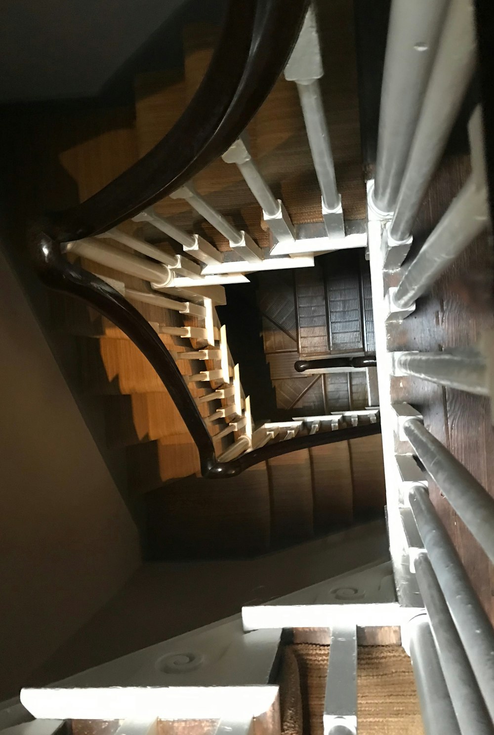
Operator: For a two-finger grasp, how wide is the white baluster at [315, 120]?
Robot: 0.05 metres.
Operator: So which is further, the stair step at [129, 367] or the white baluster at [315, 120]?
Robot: The stair step.
